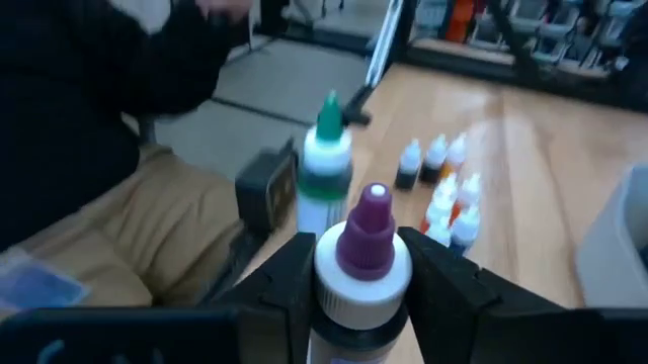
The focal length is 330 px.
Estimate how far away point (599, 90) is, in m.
0.497
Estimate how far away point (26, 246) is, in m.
0.404
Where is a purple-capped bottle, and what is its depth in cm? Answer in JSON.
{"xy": [362, 261], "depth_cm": 8.1}
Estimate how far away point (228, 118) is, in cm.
193.1
